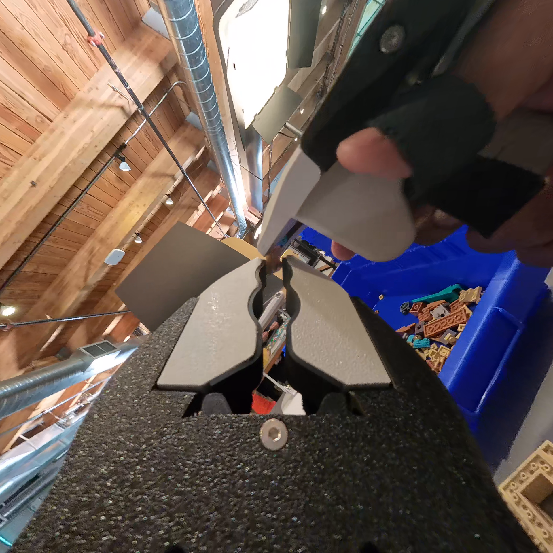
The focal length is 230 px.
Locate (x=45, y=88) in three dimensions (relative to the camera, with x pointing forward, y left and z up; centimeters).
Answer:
(190.5, 189.3, 154.6)

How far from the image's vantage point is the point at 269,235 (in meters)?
0.115

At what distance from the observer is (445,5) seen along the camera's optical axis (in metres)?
0.059

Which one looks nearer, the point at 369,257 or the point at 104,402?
the point at 104,402

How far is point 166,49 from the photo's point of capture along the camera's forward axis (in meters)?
2.202

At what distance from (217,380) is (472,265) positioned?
0.275 metres

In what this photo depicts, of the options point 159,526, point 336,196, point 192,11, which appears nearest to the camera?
point 159,526

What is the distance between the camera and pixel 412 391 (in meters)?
0.062

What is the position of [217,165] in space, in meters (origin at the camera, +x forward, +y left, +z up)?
(3.623, 0.924, 1.729)

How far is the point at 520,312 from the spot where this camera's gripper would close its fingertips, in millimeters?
183

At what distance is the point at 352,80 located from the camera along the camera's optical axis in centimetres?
7.2

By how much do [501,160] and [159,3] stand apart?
2566mm

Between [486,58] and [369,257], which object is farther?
[369,257]

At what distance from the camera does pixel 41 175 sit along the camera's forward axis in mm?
2036

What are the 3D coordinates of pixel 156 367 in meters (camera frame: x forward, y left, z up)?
(0.068, 0.035, -0.027)

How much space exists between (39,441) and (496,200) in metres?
7.089

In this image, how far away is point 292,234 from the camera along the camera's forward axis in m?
0.141

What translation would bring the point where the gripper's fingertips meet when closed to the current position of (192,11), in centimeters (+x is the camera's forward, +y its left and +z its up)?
(153.7, 60.5, 191.1)

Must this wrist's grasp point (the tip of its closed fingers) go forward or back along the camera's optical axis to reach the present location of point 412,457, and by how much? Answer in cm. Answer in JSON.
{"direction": "back", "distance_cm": 9.8}

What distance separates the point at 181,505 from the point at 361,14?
24.415ft

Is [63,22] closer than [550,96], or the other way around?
[550,96]

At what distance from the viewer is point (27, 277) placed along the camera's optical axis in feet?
9.131

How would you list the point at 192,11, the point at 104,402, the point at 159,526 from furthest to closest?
the point at 192,11 → the point at 104,402 → the point at 159,526

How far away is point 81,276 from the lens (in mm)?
3172

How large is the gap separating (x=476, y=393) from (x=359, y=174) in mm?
174

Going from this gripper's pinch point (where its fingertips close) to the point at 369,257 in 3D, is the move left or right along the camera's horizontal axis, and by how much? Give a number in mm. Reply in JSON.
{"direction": "right", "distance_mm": 40}

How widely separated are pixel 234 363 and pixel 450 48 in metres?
0.114
